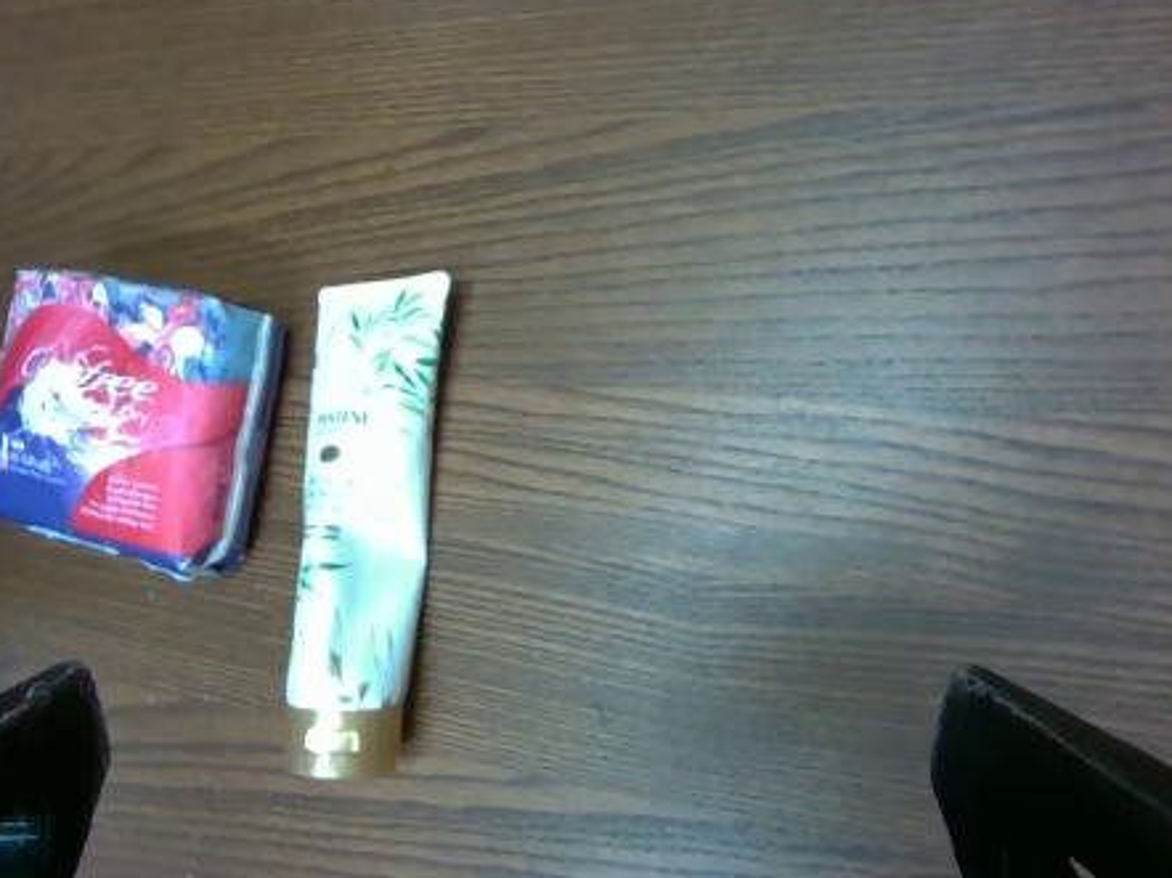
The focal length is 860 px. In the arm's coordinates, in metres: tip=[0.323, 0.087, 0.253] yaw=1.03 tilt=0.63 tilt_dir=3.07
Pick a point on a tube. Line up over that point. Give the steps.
Tube: at (383, 316)
Spot straight below the gripper: (723, 564)
Offset right in the picture ≈ -0.144 m
Offset up in the picture ≈ 0.105 m
Picture right, in the arm's axes = (cos(yaw), sin(yaw)) = (cos(1.03), sin(1.03)) = (0.515, 0.857)
Picture up, in the arm's axes = (-sin(yaw), cos(yaw)) = (-0.857, 0.515)
Move = offset right × picture right + offset up × picture up = -0.144 × (0.515, 0.857) + 0.105 × (-0.857, 0.515) = (-0.164, -0.069) m
Target = tip + move = (0.323, 0.087) + (-0.164, -0.069) = (0.159, 0.018) m
Distance to move = √((-0.164)² + (-0.069)²) = 0.178 m
Lined up before moving (within 0.02 m)? 0.178 ≥ 0.02, so no
